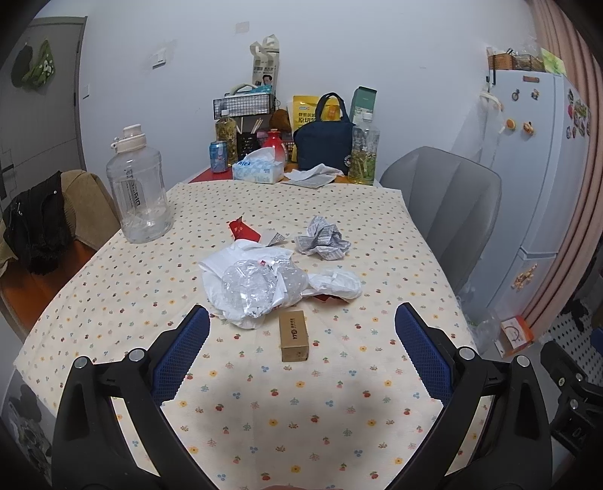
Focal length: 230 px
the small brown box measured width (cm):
2.7
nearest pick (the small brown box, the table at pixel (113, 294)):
small brown box
